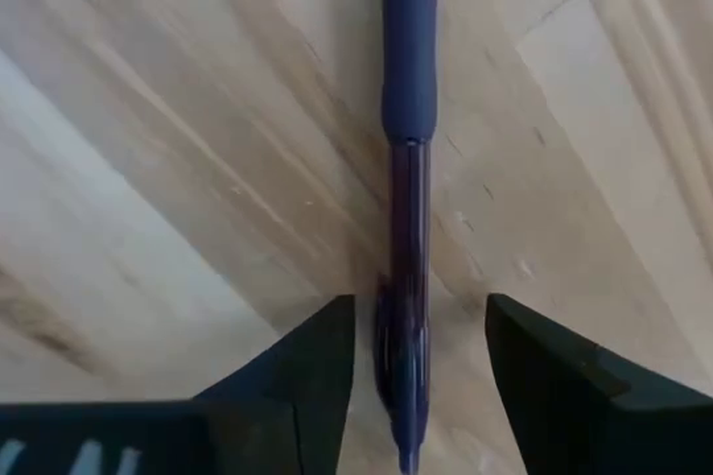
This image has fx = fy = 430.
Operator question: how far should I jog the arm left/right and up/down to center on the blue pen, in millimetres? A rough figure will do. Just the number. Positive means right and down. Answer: (-7, 6)
